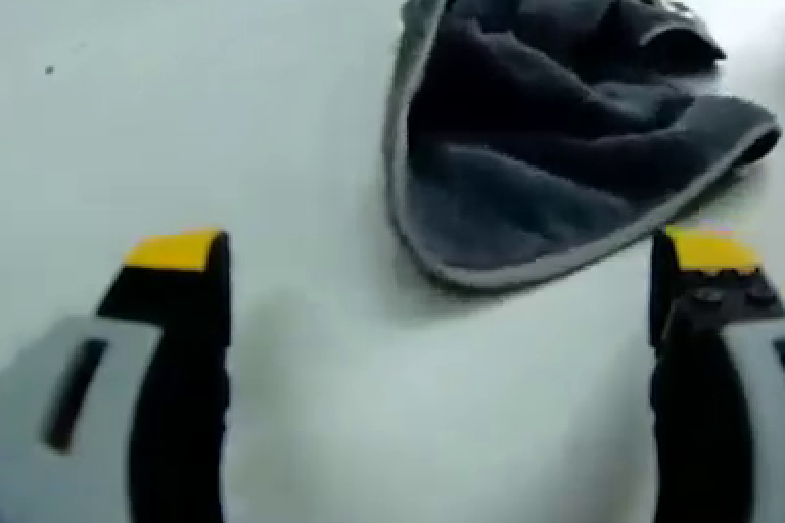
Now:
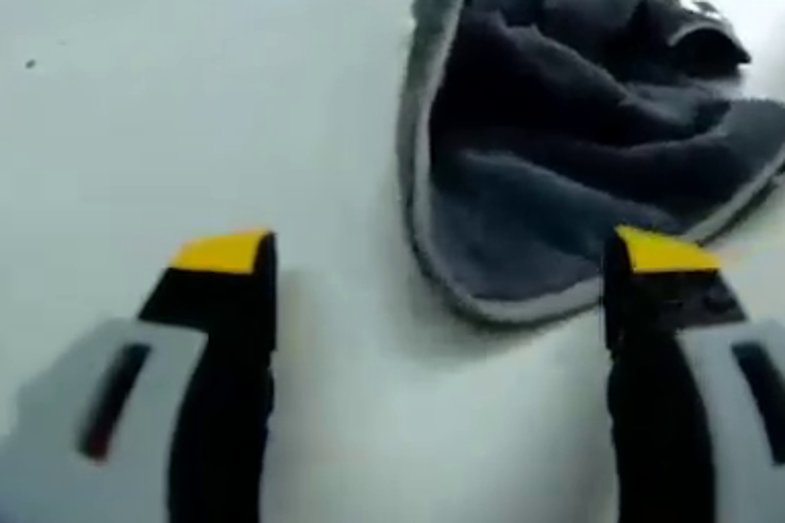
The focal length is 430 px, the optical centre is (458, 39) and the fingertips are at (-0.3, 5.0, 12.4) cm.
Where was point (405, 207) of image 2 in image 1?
[387, 193]
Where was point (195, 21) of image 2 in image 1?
[200, 27]
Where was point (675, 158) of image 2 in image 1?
[637, 150]
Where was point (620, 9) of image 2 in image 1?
[592, 12]
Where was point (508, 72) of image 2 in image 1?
[482, 75]
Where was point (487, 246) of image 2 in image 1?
[461, 226]
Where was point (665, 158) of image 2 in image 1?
[626, 150]
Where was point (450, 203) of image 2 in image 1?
[426, 187]
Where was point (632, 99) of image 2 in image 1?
[596, 96]
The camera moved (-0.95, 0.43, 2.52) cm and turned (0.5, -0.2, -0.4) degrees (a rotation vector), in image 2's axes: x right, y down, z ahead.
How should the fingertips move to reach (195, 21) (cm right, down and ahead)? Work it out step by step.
Match in image 1: (200, 27)
Lens distortion: too large to triangulate
Depth ~ 27.9 cm
Right of the camera ~ -19.7 cm
Down from the camera ~ -1.4 cm
Offset = (right, down, depth) - fingertips = (-19.7, -1.4, 27.9) - (-0.3, 5.0, 12.4) = (-19.4, -6.4, 15.5) cm
Would closing now pinch that exact spot? no
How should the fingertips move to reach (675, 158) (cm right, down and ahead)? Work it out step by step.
Match in image 1: (637, 150)
Lens distortion: too large to triangulate
Depth ~ 17.2 cm
Right of the camera ~ 9.9 cm
Down from the camera ~ 5.4 cm
Offset = (right, down, depth) - fingertips = (9.9, 5.4, 17.2) - (-0.3, 5.0, 12.4) = (10.2, 0.4, 4.8) cm
Would closing now pinch that exact spot? no
